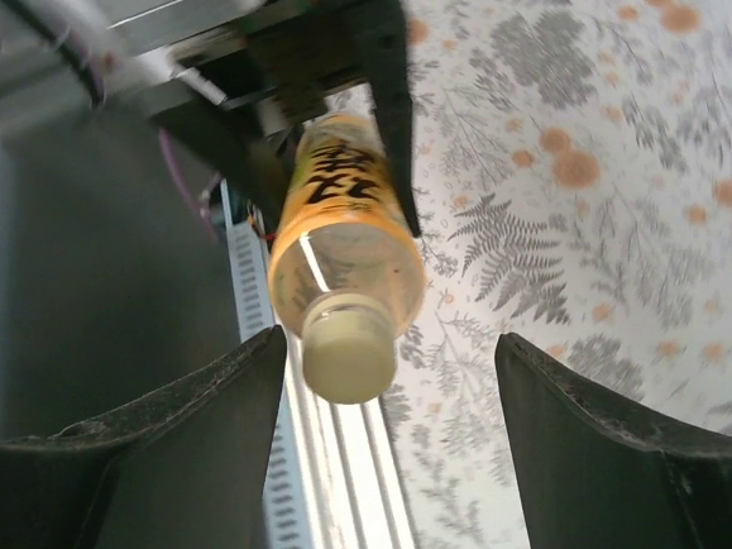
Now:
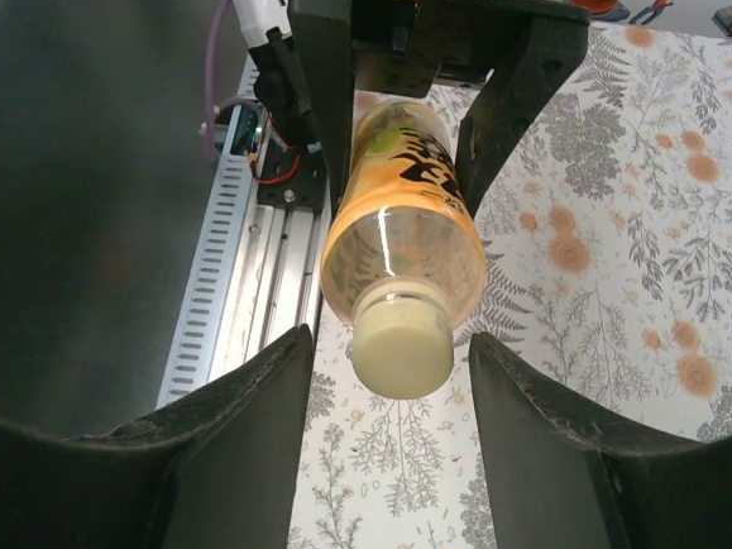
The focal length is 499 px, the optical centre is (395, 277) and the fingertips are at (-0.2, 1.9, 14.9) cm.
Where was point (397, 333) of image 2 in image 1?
[333, 345]
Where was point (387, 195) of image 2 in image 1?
[296, 226]
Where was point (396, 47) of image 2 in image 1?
[268, 88]
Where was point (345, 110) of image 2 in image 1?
[247, 164]
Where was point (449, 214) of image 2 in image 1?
[353, 219]
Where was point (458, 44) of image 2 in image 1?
[311, 60]
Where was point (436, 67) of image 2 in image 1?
[313, 85]
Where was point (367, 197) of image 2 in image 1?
[284, 234]
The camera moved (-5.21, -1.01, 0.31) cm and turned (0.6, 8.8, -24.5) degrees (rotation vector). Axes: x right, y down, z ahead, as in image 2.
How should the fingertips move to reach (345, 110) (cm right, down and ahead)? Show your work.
In image 1: (247, 164)
Lens distortion: small
With the camera's turn undone = (247, 164) rotated by (-0.6, -8.8, 24.5) degrees = (226, 94)
Disparity in x = 226 - 345 = -119 px
Pixels from centre = 226 - 395 = -169 px
Depth = (focal length * move right - pixels from centre * move ahead) / disparity = (499 * (-5.21) - (-169) * 0.31) / (-119) = (-2599.79 - (-52.39)) / (-119) = -2547.4 / (-119) = 21.4 cm
Right of the camera = (x - centre x) * depth / focal length = (345 - 395) * 21.4 / 499 = -2.1 cm
Down from the camera = (y - centre y) * depth / focal length = (110 - 277) * 21.4 / 499 = -7.2 cm
From the fingertips = (right, down, depth) - fingertips = (-2.1, -7.2, 21.4) - (-0.2, 1.9, 14.9) = (-1.9, -9.1, 6.5) cm
Would the fingertips close on that exact spot? no
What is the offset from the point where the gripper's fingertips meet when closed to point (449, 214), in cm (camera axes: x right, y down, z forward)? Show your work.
In image 1: (353, 219)
Lens distortion: small
With the camera's turn undone = (353, 219) rotated by (-0.6, -8.8, 24.5) degrees = (304, 194)
Disparity in x = 304 - 449 = -145 px
Pixels from centre = 304 - 395 = -91 px
Depth = (focal length * move right - pixels from centre * move ahead) / disparity = (499 * (-5.21) - (-91) * 0.31) / (-145) = (-2599.79 - (-28.21)) / (-145) = -2571.58 / (-145) = 17.7 cm
Right of the camera = (x - centre x) * depth / focal length = (449 - 395) * 17.7 / 499 = 1.9 cm
Down from the camera = (y - centre y) * depth / focal length = (214 - 277) * 17.7 / 499 = -2.2 cm
From the fingertips = (right, down, depth) - fingertips = (1.9, -2.2, 17.7) - (-0.2, 1.9, 14.9) = (2.1, -4.1, 2.8) cm
Would the fingertips close on that exact spot? no
